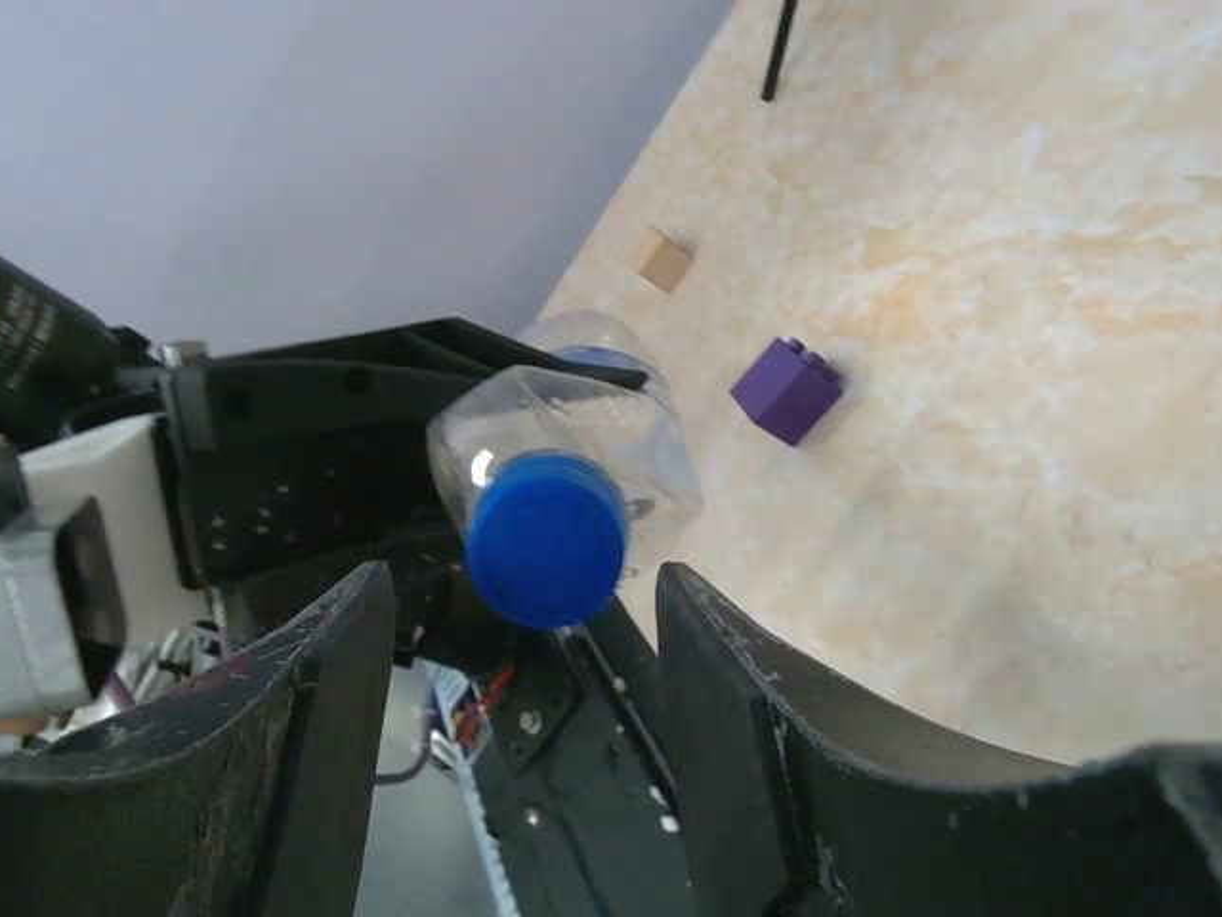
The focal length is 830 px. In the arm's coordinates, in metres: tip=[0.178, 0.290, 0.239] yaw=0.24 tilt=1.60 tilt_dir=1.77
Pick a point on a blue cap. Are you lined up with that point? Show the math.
Blue cap: at (545, 545)
Where the gripper would land if lowered vertically: (527, 578)
Gap right in the image ≈ 0.005 m
Gap up in the image ≈ 0.004 m
Image right, in the arm's axes = (cos(yaw), sin(yaw)) = (cos(0.24), sin(0.24)) = (0.971, 0.238)
Image up, in the arm's axes = (-sin(yaw), cos(yaw)) = (-0.238, 0.971)
Move = gap right × image right + gap up × image up = 0.005 × (0.971, 0.238) + 0.004 × (-0.238, 0.971) = (0.004, 0.005) m
New position = tip + move = (0.178, 0.290) + (0.004, 0.005) = (0.182, 0.295) m
Length of the move = √(0.004² + 0.005²) = 0.006 m
Lined up (within 0.02 m)? 0.006 < 0.02, so yes
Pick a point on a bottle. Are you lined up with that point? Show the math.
Bottle: at (562, 469)
Where the gripper would land if lowered vertically: (527, 578)
Gap right in the image ≈ 0.012 m
Gap up in the image ≈ 0.017 m
Image right, in the arm's axes = (cos(yaw), sin(yaw)) = (cos(0.24), sin(0.24)) = (0.971, 0.238)
Image up, in the arm's axes = (-sin(yaw), cos(yaw)) = (-0.238, 0.971)
Move = gap right × image right + gap up × image up = 0.012 × (0.971, 0.238) + 0.017 × (-0.238, 0.971) = (0.008, 0.019) m
New position = tip + move = (0.178, 0.290) + (0.008, 0.019) = (0.186, 0.309) m
Length of the move = √(0.008² + 0.019²) = 0.021 m
Lined up (within 0.02 m)? 0.021 ≥ 0.02, so no
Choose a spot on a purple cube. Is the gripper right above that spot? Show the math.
Purple cube: at (787, 390)
Where the gripper would land if lowered vertically: (527, 578)
Gap right in the image ≈ -0.036 m (measured parallel to the ground, though from here the point appears right of the landing spot)
Gap up in the image ≈ 0.214 m
Image right, in the arm's axes = (cos(yaw), sin(yaw)) = (cos(0.24), sin(0.24)) = (0.971, 0.238)
Image up, in the arm's axes = (-sin(yaw), cos(yaw)) = (-0.238, 0.971)
Move = gap right × image right + gap up × image up = -0.036 × (0.971, 0.238) + 0.214 × (-0.238, 0.971) = (-0.086, 0.199) m
New position = tip + move = (0.178, 0.290) + (-0.086, 0.199) = (0.092, 0.489) m
Length of the move = √((-0.086)² + 0.199²) = 0.217 m
Lined up (within 0.02 m)? 0.217 ≥ 0.02, so no
